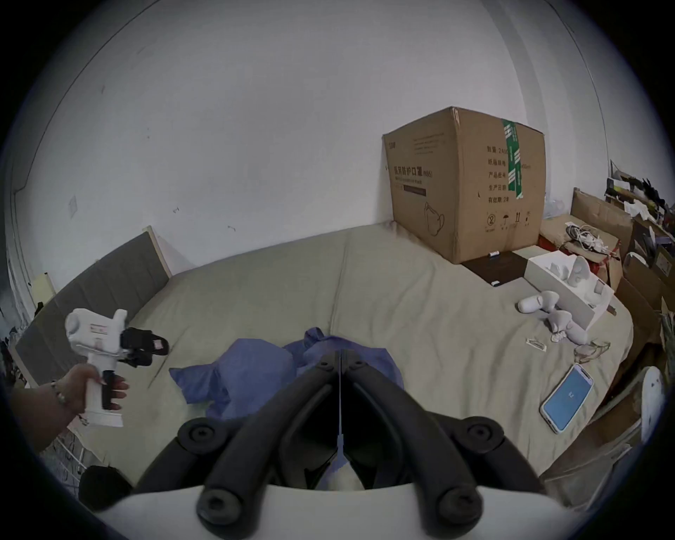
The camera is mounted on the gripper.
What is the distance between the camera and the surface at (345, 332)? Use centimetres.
42.6 cm from the camera.
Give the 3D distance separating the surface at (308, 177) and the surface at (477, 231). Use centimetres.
Around 82.8 cm.
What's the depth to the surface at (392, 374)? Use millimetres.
Somewhere near 306 mm.
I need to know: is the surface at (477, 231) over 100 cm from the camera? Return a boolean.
False
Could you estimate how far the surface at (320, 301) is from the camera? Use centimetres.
Somewhere near 54.5 cm.
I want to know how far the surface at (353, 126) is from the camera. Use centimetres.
Looks like 86.8 cm.
